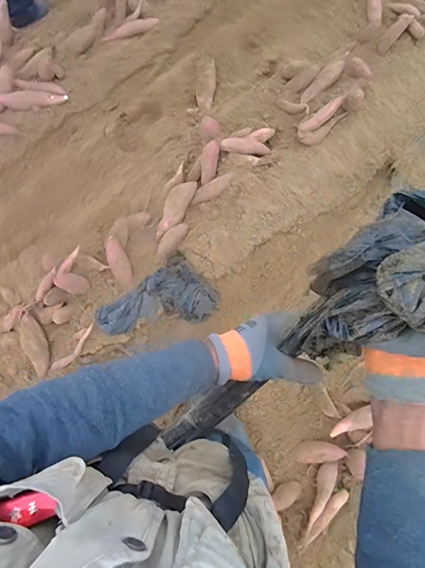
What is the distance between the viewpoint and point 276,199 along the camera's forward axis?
5.209 ft

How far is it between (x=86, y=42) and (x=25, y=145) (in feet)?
1.909

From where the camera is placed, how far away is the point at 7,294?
158.3 centimetres

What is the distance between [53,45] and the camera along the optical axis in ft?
5.906

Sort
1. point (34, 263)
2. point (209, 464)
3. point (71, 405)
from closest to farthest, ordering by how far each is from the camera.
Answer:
point (71, 405)
point (209, 464)
point (34, 263)

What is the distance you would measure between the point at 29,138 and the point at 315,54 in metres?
1.485

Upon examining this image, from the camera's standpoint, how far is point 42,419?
35.4cm

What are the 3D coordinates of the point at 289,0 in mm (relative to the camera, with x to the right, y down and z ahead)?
(402, -1480, 1973)

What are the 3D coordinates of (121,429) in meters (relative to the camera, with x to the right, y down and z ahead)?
(-0.100, 0.161, 0.418)

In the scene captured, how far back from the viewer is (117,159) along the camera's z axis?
5.926 feet

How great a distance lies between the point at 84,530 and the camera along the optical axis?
254 mm

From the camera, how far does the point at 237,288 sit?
5.188 ft

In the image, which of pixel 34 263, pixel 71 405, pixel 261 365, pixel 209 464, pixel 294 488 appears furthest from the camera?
pixel 34 263

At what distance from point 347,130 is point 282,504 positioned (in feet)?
5.053

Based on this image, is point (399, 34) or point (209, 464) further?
point (399, 34)

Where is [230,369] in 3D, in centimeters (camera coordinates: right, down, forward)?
(2.1, 10.4, 45.9)

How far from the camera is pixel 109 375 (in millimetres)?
412

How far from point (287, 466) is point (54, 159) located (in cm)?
167.5

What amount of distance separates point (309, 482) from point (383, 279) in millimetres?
1327

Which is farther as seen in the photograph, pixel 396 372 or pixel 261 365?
pixel 261 365

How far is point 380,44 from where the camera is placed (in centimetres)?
181.3

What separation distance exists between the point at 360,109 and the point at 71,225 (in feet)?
4.541

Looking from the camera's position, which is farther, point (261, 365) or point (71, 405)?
point (261, 365)
